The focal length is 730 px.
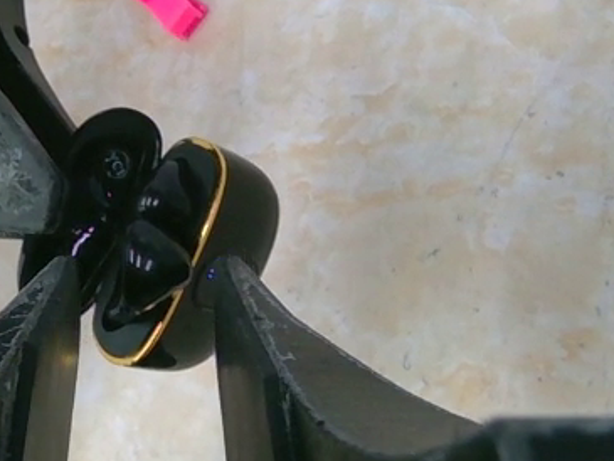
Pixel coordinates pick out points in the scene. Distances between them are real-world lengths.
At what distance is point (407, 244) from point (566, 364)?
87 millimetres

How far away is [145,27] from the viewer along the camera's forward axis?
1.738 ft

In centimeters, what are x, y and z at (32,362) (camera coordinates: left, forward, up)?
(3.5, 9.0, -1.7)

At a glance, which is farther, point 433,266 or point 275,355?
point 433,266

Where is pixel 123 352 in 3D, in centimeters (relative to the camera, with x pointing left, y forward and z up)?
(4.1, 16.0, -2.7)

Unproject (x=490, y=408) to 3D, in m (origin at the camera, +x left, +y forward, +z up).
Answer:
(-0.074, 0.331, -0.073)

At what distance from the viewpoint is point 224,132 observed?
0.46m

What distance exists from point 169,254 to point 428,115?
0.25 m

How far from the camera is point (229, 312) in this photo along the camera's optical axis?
0.12 metres

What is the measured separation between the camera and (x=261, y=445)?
3.46 inches

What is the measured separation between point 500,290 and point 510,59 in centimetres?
11.1

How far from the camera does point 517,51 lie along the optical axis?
36.5 centimetres

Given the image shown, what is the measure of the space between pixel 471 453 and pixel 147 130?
0.447 feet

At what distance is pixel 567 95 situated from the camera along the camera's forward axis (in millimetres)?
347

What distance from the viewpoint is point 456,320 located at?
1.144ft

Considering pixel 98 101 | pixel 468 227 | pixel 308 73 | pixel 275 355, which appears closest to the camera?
pixel 275 355

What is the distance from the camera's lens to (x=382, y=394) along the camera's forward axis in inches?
3.40

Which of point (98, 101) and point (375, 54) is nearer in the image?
point (375, 54)

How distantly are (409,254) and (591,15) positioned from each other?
0.14 m

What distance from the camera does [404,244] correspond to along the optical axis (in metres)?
0.37

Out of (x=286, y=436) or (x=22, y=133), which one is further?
(x=22, y=133)

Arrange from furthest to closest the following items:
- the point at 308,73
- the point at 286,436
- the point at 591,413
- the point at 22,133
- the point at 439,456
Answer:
1. the point at 308,73
2. the point at 591,413
3. the point at 22,133
4. the point at 286,436
5. the point at 439,456

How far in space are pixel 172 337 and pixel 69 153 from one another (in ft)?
0.16
